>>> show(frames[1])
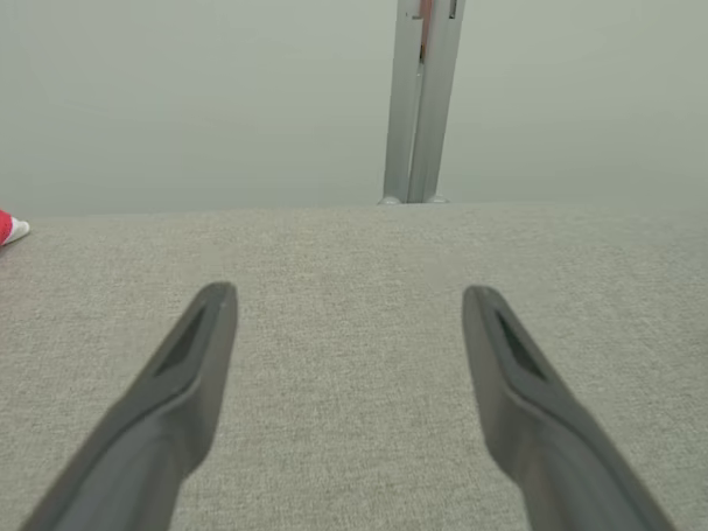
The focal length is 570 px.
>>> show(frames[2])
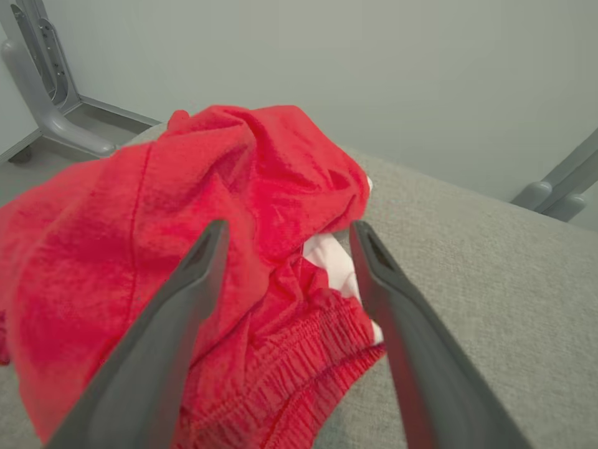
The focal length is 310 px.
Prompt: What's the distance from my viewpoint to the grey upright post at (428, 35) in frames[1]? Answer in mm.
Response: Roughly 675 millimetres.

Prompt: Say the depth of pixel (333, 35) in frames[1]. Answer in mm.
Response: Roughly 657 millimetres.

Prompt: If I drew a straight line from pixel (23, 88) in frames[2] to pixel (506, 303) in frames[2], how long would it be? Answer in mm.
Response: Roughly 775 millimetres.

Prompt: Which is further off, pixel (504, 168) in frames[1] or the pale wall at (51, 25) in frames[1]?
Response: Pixel (504, 168) in frames[1].

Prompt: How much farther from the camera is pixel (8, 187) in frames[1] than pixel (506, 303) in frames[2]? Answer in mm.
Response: 498 millimetres.

